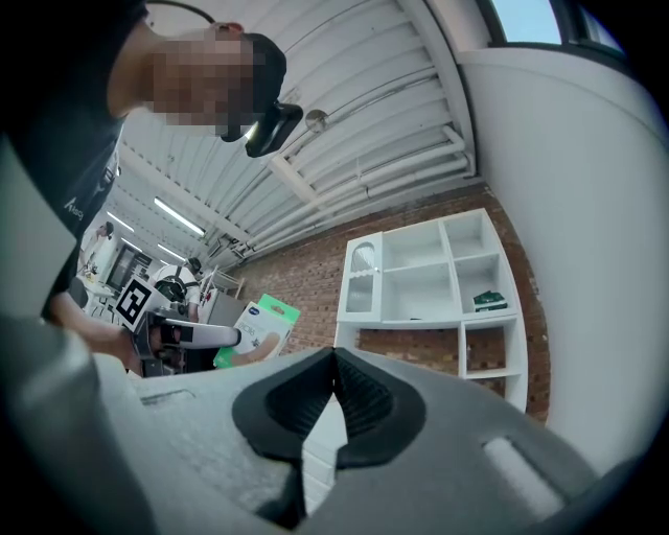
lens-to-point (454, 189) distance: 1.3 m
lens-to-point (321, 277) distance: 1.8 m
lens-to-point (230, 341) distance: 0.2 m
lens-to-point (309, 292) distance: 1.9 m
lens-to-point (352, 138) distance: 1.4 m
